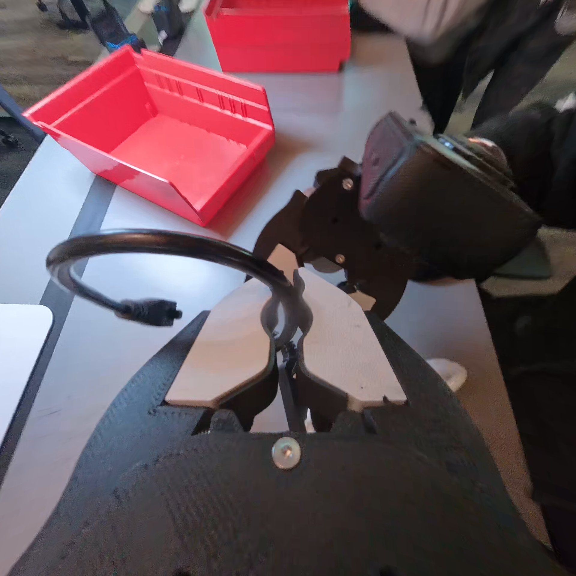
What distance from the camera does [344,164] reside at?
0.13 meters

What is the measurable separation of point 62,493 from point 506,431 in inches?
18.96

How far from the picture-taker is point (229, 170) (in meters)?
0.36

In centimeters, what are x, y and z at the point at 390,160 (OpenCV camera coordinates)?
(2.8, -3.5, 6.6)

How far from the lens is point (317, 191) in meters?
0.14

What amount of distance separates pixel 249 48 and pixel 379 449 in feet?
2.35

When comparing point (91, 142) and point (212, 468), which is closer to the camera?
point (212, 468)

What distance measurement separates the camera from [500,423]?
0.27 m

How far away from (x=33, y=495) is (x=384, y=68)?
91.3cm

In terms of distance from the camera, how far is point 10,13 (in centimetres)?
234.1

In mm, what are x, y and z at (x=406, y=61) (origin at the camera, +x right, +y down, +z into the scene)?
(271, -520, 554)

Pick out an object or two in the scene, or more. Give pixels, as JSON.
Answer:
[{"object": "black cord", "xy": [149, 246]}]

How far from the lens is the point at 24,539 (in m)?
0.24

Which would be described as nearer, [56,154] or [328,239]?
[328,239]

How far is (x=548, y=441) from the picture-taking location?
242 millimetres

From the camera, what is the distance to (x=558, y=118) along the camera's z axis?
22.7cm

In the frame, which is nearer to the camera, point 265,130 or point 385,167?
point 385,167

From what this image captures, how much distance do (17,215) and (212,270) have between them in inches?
14.29
